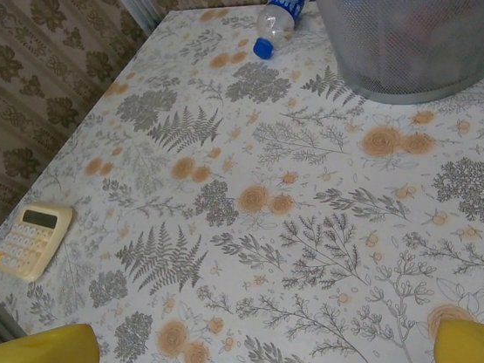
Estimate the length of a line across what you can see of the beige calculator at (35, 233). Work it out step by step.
True span ≈ 12.5 cm
Endpoints: (13, 273), (53, 204)
Span in pixels = √((53 - 13)² + (273 - 204)²) = 80 px
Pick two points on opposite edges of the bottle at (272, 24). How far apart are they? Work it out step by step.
True span ≈ 5.4 cm
Endpoints: (258, 18), (288, 32)
Span in pixels = √((288 - 258)² + (32 - 18)²) = 33 px
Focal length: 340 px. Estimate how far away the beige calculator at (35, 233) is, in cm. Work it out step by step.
Distance from the camera = focal length · true span / span in pixels = 340 · 12.5 / 80 = 53.1 cm
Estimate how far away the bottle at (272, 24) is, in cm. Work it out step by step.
Distance from the camera = focal length · true span / span in pixels = 340 · 5.4 / 33 = 55.6 cm
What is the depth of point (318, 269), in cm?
36.5
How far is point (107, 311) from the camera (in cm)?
45.2
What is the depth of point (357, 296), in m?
0.336
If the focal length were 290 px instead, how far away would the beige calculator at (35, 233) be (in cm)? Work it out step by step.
Distance from the camera = focal length · true span / span in pixels = 290 · 12.5 / 80 = 45.3 cm
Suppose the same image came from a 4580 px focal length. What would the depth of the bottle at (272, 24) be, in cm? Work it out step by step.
Distance from the camera = focal length · true span / span in pixels = 4580 · 5.4 / 33 = 749.5 cm
